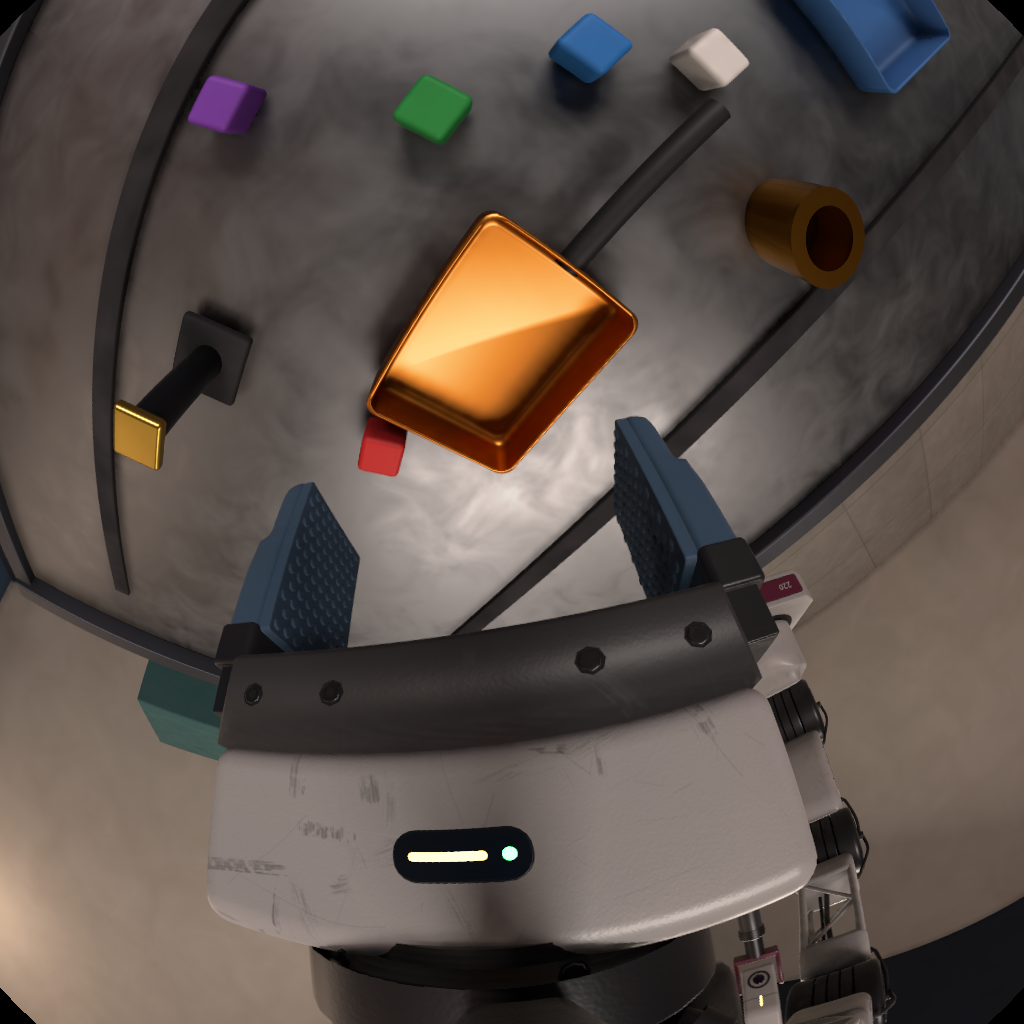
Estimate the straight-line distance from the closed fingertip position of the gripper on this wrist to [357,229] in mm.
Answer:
186

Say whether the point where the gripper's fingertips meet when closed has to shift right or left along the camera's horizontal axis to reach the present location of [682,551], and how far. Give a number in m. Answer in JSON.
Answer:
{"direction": "right", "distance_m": 0.047}

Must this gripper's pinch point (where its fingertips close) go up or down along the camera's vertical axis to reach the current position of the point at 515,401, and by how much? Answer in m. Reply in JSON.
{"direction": "up", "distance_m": 0.072}

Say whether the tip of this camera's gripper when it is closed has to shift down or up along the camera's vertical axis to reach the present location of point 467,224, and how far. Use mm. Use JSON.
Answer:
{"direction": "up", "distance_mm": 159}

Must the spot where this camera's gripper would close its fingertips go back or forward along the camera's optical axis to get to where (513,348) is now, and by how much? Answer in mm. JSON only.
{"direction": "forward", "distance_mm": 128}

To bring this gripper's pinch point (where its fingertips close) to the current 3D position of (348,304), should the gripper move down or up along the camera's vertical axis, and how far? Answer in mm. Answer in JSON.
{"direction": "up", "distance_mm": 123}

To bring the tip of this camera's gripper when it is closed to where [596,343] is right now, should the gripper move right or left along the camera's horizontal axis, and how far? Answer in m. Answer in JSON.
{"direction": "right", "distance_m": 0.067}

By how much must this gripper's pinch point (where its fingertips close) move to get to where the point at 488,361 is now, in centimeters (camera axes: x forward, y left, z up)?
(13.3, 0.3, 9.3)

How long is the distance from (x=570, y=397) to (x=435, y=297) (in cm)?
10.4

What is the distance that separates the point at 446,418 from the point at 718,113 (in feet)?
0.857

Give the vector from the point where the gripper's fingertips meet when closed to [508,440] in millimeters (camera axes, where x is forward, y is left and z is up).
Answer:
(175, -10, 47)

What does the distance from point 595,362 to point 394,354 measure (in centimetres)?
12.1

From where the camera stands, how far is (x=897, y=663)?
189.7 centimetres

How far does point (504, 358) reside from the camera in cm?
26.3

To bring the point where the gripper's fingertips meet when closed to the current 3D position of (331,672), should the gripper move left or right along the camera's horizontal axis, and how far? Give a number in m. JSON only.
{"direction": "left", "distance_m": 0.019}

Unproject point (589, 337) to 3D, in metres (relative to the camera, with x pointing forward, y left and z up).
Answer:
(0.257, -0.051, 0.114)

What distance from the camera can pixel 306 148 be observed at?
0.496 ft

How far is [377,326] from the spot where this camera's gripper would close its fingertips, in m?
0.171

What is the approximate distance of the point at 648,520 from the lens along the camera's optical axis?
9.9 cm

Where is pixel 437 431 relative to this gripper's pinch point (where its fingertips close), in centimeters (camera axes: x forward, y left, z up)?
(14.2, 3.7, 4.8)
